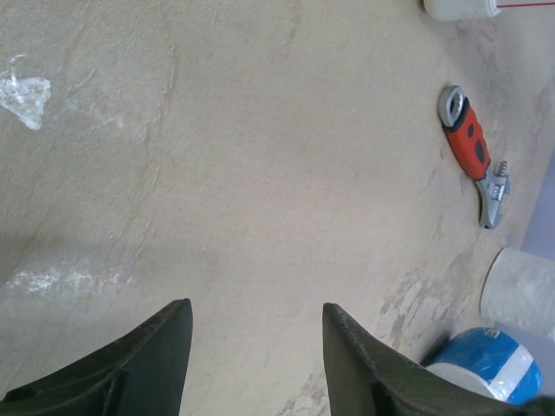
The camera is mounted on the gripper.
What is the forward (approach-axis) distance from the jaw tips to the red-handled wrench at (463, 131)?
9.5 inches
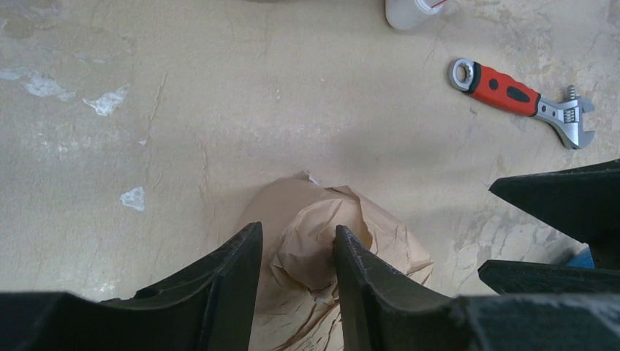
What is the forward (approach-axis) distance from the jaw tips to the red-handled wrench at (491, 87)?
8.8 inches
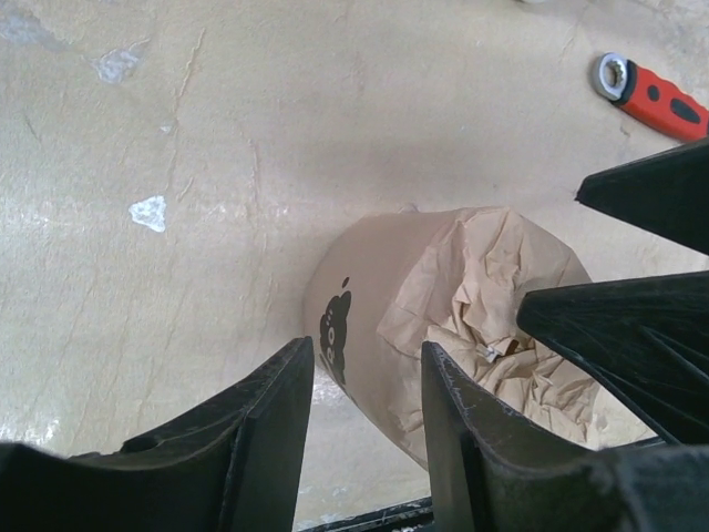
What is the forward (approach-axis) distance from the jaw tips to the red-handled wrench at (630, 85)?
10.2 inches
